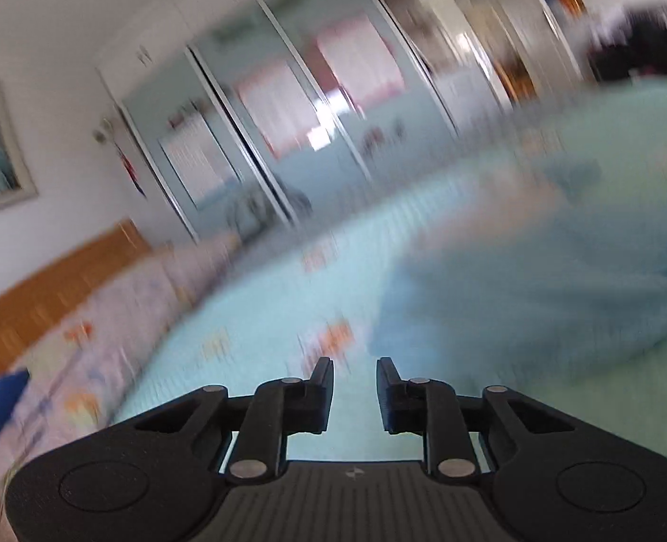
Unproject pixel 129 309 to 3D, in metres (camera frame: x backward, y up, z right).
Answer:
(-0.957, -0.112, -0.628)

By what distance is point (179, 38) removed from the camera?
2.089m

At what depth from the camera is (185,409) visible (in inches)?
3.33

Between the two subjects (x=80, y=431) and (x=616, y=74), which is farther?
(x=616, y=74)

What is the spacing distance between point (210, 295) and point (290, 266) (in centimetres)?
43.4

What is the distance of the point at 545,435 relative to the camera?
0.203 feet

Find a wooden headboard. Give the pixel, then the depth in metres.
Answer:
[50, 295], 1.112 metres

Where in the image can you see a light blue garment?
(539, 286)

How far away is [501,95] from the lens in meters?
2.149

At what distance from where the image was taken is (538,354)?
0.733ft

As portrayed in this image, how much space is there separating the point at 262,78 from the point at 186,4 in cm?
96.2

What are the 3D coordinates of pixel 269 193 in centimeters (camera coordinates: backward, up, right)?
(-253.8, 56.9, -47.0)

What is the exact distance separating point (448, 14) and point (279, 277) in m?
2.988

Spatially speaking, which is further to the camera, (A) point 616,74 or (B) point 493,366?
(A) point 616,74

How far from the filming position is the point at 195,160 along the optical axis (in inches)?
96.73

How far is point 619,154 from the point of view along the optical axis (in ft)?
1.375

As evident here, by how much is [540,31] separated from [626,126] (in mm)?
2436

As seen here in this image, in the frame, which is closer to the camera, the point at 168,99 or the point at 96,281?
the point at 96,281

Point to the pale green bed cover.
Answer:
[254,314]

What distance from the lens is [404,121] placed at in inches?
90.47
